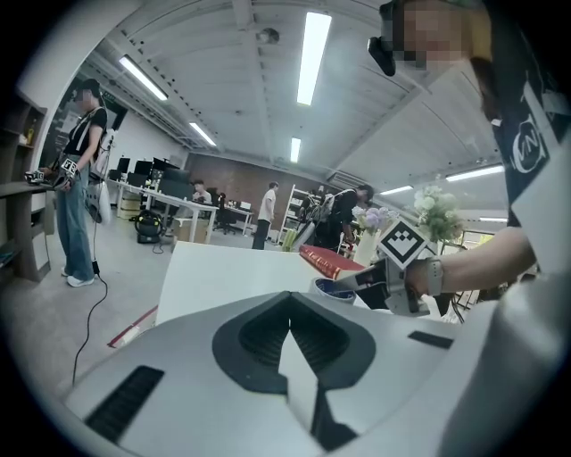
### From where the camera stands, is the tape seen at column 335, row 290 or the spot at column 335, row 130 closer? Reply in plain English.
The tape seen at column 335, row 290.

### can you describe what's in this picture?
it's a fisheye view past a gripper in a busy workshop-like office, with several people, desks, flowers and a person's arm reaching in at the right.

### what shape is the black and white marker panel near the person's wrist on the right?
square, tilted like a diamond

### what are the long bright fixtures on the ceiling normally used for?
they're used to light up the room.

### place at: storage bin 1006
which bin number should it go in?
bin 1006

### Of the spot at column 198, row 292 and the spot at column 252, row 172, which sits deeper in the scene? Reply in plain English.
The spot at column 252, row 172 is the farther one.

